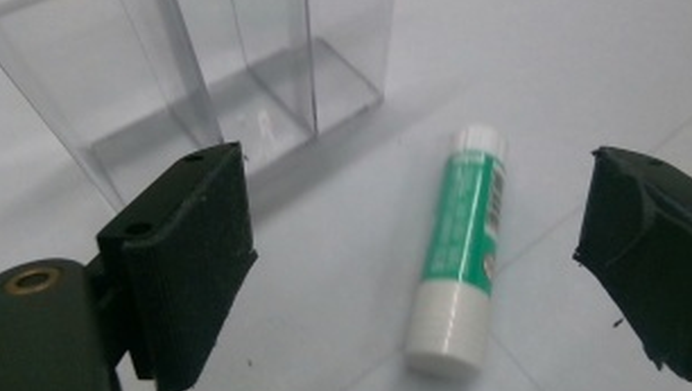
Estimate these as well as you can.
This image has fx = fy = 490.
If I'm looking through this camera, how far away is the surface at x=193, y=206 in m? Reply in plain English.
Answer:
The camera's distance to the surface at x=193, y=206 comes out to 0.085 m.
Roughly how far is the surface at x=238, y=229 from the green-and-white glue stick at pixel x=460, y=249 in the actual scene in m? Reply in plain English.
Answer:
The vector from the surface at x=238, y=229 to the green-and-white glue stick at pixel x=460, y=249 has a length of 0.086 m.
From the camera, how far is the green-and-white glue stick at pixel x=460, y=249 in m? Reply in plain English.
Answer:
The camera is separated from the green-and-white glue stick at pixel x=460, y=249 by 0.163 m.
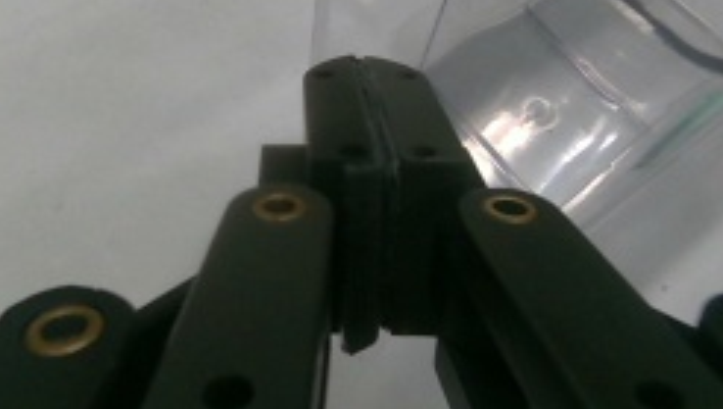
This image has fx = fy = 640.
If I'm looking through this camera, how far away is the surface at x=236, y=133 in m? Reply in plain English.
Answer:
The camera's distance to the surface at x=236, y=133 comes out to 0.162 m.
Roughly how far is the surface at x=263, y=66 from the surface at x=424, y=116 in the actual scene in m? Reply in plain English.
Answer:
The vector from the surface at x=263, y=66 to the surface at x=424, y=116 has a length of 0.083 m.
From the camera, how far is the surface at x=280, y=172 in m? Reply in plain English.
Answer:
The camera is separated from the surface at x=280, y=172 by 0.095 m.
